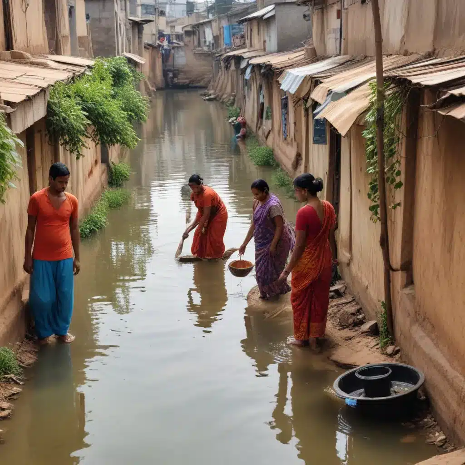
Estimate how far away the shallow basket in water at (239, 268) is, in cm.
878.9
